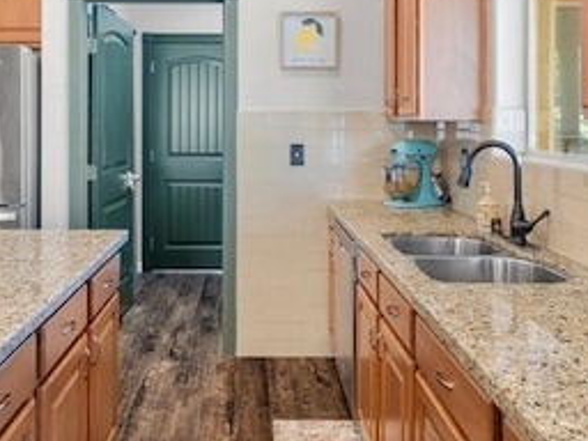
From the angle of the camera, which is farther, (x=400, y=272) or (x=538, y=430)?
(x=400, y=272)

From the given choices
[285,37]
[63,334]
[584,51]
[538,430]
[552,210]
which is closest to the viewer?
[538,430]

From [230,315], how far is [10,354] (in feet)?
7.77

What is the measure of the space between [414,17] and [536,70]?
55cm

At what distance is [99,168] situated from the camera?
3.75 m

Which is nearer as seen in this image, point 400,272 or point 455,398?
point 455,398

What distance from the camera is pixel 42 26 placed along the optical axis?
3343 millimetres

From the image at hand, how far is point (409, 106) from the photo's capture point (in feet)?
9.46

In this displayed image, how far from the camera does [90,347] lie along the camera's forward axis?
2.02 m

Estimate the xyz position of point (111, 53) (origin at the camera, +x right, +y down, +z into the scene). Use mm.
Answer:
(-1190, -1088, 3929)

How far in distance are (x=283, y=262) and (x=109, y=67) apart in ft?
5.44

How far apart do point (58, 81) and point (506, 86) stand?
232 cm

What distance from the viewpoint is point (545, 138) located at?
2.56 meters

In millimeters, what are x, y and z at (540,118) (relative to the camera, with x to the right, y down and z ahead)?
(986, -429, 2596)

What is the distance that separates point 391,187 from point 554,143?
91 centimetres

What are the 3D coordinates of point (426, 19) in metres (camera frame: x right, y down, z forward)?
(0.57, -0.88, 2.69)

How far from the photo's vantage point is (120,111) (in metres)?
4.31

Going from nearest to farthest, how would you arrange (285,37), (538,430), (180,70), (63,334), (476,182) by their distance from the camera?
(538,430), (63,334), (476,182), (285,37), (180,70)

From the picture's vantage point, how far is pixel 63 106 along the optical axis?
3415 millimetres

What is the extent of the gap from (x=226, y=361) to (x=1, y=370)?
7.83 ft

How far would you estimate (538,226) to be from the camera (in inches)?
91.5

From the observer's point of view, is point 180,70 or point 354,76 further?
point 180,70

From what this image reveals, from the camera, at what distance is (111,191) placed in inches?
159
